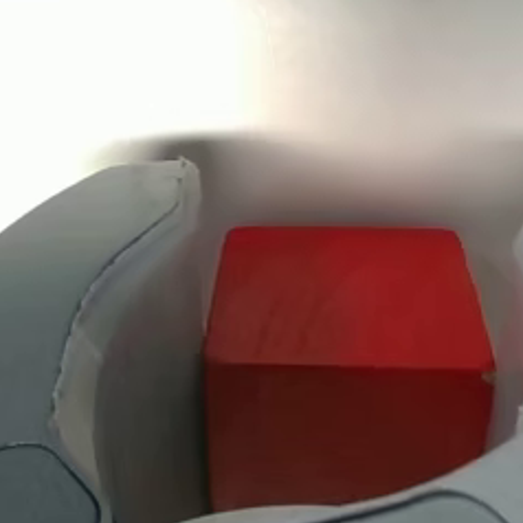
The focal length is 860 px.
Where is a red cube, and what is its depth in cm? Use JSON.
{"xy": [348, 357], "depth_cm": 11.8}
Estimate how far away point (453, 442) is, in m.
0.12
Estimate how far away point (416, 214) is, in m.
0.15
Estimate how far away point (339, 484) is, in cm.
12.5
